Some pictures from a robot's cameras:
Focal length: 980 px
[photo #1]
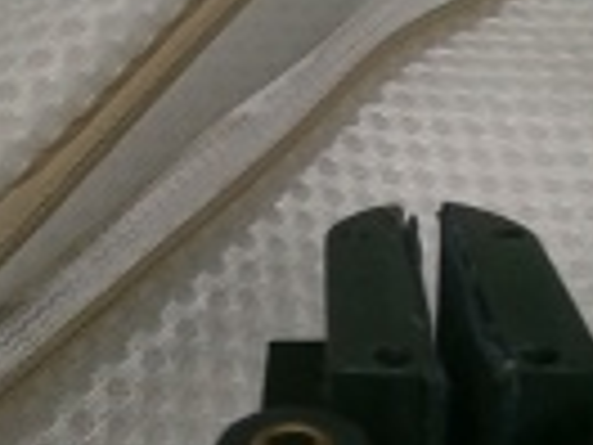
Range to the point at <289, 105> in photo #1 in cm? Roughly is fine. 12 cm
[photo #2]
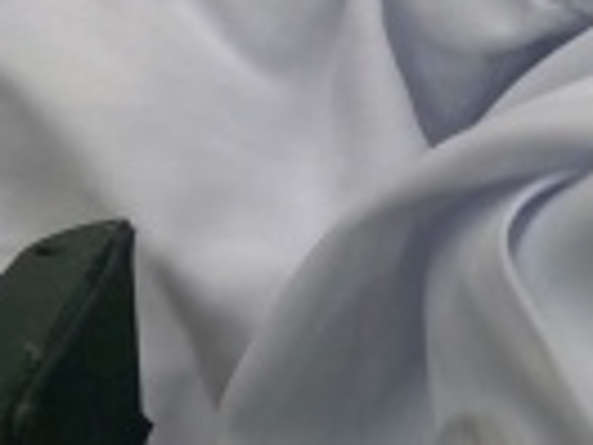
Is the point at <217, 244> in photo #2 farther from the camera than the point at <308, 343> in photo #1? Yes
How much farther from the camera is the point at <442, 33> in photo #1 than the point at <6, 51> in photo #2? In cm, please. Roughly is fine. 2 cm
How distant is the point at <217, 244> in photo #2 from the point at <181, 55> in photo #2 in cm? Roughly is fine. 2 cm
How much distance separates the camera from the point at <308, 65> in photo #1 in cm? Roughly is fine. 13 cm
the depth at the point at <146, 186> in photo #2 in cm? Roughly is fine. 11 cm
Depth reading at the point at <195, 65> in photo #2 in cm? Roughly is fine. 11 cm
